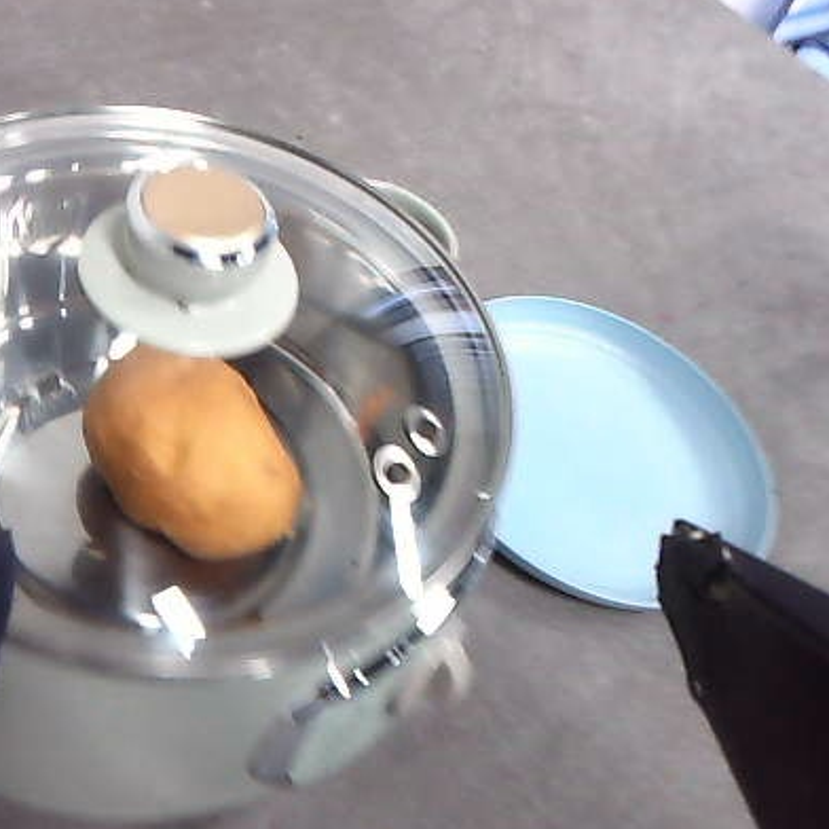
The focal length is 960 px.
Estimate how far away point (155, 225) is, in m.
0.282
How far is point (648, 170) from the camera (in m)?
0.746
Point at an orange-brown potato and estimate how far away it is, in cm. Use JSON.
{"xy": [193, 453], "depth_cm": 34.8}
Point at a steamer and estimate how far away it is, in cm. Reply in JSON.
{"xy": [117, 491], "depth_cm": 37.1}
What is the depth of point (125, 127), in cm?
39.4
